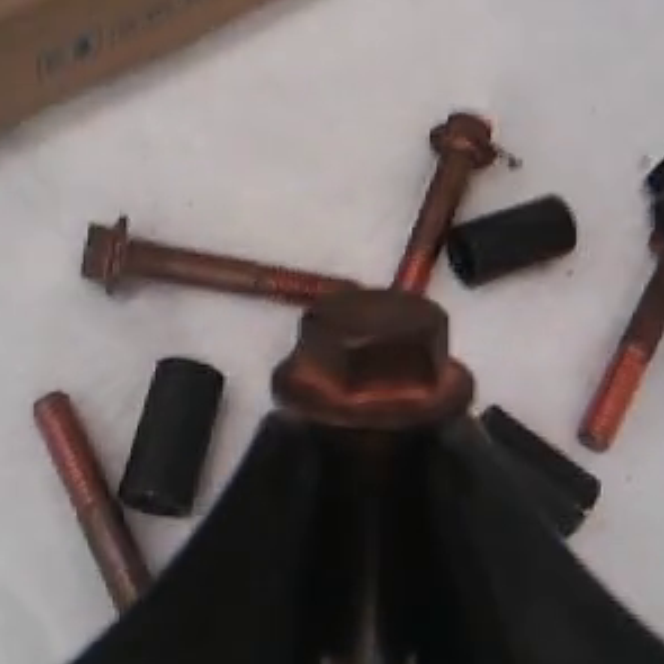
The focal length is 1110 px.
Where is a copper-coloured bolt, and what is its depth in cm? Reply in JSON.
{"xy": [115, 255], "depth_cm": 29.5}
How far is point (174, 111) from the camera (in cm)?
32.4
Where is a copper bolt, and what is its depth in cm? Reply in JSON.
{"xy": [464, 145], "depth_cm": 32.5}
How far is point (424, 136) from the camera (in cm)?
33.7
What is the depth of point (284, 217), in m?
0.316
